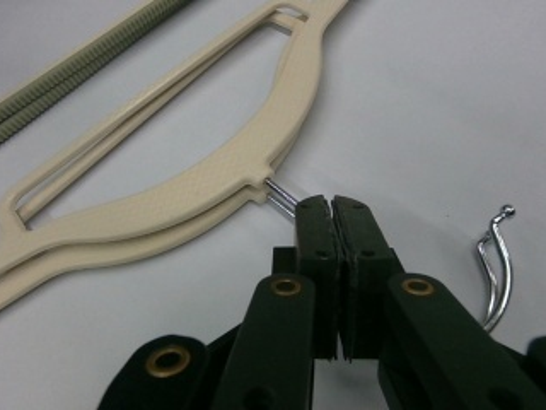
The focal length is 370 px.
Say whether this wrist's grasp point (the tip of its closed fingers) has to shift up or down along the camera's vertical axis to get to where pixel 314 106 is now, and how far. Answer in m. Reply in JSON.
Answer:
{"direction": "up", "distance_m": 0.045}

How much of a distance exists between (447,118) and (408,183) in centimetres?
3.2

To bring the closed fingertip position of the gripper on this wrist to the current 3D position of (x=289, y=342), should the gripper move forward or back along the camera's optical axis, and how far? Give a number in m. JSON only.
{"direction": "back", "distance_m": 0.057}

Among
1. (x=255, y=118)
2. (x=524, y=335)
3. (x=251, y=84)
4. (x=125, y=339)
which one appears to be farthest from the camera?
(x=251, y=84)

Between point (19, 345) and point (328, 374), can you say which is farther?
point (19, 345)

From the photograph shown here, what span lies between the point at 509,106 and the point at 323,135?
6.8cm

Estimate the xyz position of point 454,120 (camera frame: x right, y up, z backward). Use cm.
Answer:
(6.6, 3.1, -13.0)

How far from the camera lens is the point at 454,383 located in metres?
0.05

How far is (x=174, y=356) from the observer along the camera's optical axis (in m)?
0.06

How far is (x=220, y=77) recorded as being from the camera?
0.548 ft

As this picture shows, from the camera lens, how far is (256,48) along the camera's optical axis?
172mm

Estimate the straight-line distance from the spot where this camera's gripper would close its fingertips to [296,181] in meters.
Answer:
0.03

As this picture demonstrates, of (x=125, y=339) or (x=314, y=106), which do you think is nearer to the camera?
(x=125, y=339)

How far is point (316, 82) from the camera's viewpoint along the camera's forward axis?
147 mm

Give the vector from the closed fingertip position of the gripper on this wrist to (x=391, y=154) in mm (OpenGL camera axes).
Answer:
(26, 24, -17)

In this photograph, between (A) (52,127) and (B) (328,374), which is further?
(A) (52,127)

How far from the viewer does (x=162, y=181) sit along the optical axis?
0.474 ft

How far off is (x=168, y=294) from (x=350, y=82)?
106mm

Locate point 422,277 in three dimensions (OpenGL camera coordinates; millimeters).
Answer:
(28, -14, -68)

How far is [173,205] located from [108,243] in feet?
0.09

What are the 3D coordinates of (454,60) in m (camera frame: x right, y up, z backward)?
(0.073, 0.058, -0.144)

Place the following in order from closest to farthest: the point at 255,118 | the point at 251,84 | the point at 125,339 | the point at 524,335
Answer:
1. the point at 524,335
2. the point at 125,339
3. the point at 255,118
4. the point at 251,84

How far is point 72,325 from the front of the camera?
0.12 m

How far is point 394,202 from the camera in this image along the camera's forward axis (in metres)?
0.12

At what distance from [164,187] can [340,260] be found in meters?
0.08

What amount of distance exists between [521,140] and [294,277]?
0.10 meters

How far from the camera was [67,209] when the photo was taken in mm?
147
